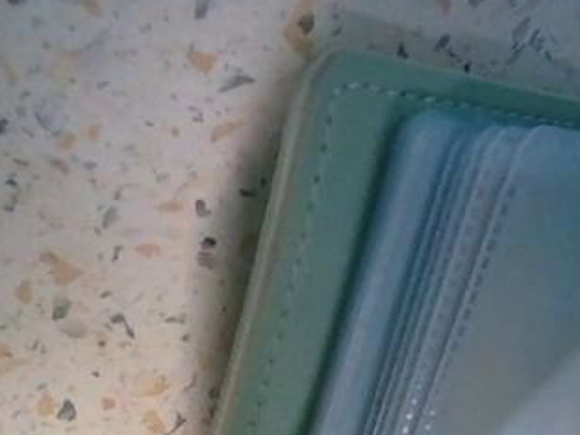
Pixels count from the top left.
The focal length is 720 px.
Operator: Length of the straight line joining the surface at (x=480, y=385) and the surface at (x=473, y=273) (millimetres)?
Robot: 18 millimetres
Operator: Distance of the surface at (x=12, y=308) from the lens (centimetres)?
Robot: 6.8 centimetres
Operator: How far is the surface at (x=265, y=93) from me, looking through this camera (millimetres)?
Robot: 76 millimetres
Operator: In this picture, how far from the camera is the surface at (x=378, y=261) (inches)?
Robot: 3.3 inches
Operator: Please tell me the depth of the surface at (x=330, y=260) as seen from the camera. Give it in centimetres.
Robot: 8.3 centimetres
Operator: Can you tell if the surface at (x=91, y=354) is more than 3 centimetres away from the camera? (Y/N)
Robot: Y
